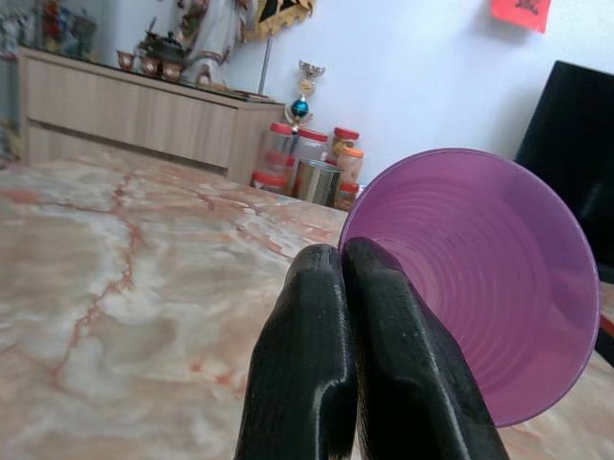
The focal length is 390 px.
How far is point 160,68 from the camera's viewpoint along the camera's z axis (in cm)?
100.9

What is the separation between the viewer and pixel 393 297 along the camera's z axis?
6.8 cm

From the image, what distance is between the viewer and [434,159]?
4.56 inches

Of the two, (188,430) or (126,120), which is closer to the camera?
(188,430)

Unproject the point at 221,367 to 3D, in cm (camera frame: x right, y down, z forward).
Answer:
(-6.8, 11.0, 30.6)

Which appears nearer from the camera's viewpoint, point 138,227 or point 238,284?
point 238,284

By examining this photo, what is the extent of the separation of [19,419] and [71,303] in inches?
4.96

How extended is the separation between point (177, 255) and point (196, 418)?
9.82 inches

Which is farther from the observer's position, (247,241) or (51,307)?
(247,241)

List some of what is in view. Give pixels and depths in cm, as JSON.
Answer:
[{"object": "cup", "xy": [489, 279], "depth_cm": 13.6}]

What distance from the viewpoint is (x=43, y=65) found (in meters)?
0.973

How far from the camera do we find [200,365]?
303mm

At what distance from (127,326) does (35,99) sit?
3.211 ft

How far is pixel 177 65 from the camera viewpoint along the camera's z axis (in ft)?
3.330

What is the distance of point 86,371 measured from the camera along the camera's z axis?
0.271 metres

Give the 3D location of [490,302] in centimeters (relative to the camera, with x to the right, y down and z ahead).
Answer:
(6.5, 2.6, 13.4)

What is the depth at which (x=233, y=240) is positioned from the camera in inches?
21.95
